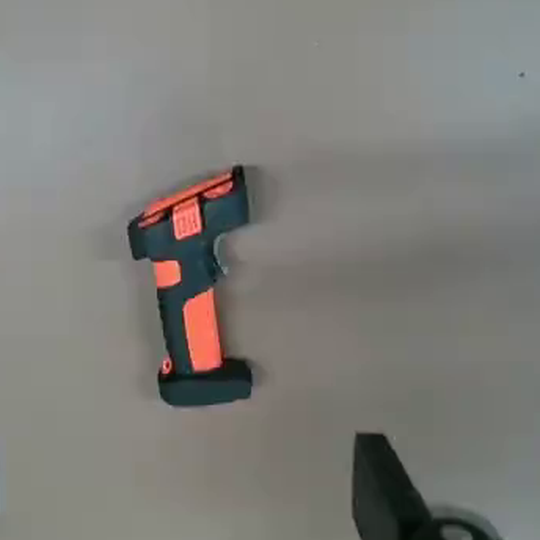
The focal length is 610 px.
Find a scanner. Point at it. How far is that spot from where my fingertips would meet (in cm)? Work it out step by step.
Where the fingertips would meet: at (177, 441), depth: about 15.6 cm
Scanner: at (190, 286), depth: about 49.5 cm
Forward = object depth - fingertip depth = 49.5 - 15.6 = 33.9 cm
Right of the fingertips: about -0.7 cm
Down from the fingertips: about -1.6 cm
Distance = sqrt(forward^2 + right^2 + down^2) = sqrt(33.9^2 + (-0.7)^2 + (-1.6)^2) = 33.9 cm
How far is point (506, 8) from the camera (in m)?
0.491
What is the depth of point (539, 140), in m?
0.507
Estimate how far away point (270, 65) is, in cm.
49.9
